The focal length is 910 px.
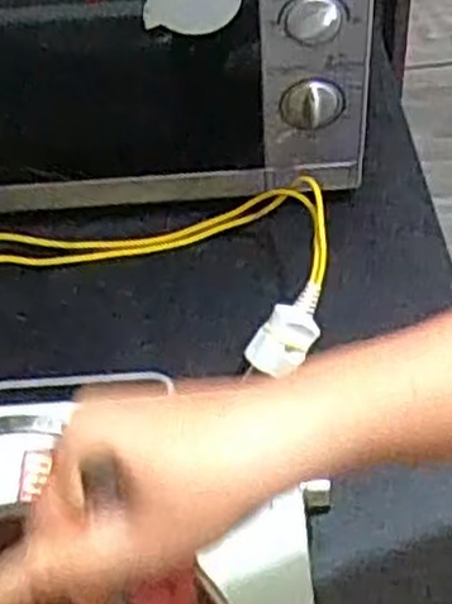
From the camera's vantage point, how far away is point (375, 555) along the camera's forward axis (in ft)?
1.870

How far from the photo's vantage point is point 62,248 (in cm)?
75.2

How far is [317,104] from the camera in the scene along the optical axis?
67.6 cm

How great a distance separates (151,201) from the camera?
0.761 m

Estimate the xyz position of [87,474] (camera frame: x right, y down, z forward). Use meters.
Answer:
(-0.050, 0.062, 0.348)

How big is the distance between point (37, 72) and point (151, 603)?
433 mm

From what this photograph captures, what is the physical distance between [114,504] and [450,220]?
1.524 metres

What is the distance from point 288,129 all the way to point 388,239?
0.125 meters

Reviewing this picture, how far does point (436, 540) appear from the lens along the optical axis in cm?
57.1

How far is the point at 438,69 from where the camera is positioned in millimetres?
2071

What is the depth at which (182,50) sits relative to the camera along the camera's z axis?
2.114ft

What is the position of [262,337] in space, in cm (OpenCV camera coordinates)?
(2.5, 2.3, 63.2)

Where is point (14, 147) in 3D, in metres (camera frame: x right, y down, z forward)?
(-0.169, -0.124, 0.727)

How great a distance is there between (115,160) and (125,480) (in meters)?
0.435

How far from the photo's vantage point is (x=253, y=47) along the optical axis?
2.096ft

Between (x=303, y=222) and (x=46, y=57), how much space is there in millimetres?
237

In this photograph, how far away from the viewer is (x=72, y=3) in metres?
0.612
